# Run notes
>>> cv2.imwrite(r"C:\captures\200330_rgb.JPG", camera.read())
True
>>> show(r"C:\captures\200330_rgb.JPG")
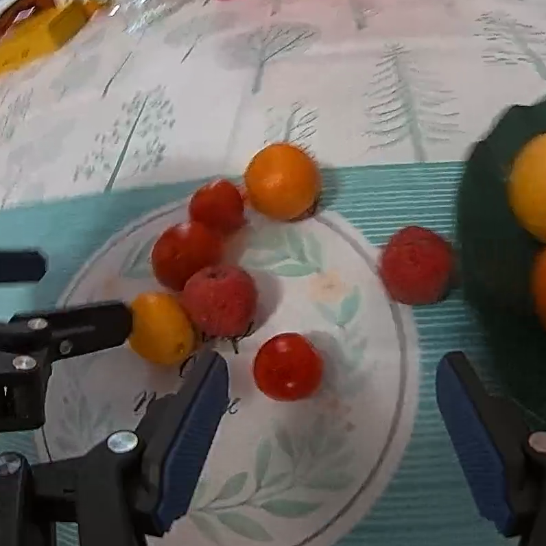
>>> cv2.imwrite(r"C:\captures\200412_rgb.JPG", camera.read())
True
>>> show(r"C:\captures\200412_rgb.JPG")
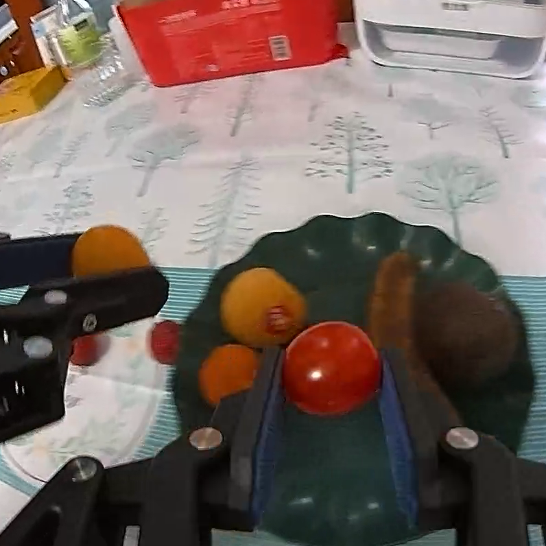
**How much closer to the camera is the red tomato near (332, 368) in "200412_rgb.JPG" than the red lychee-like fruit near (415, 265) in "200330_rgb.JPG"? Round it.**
6 centimetres

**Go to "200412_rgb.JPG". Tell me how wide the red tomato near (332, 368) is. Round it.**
roughly 3 centimetres

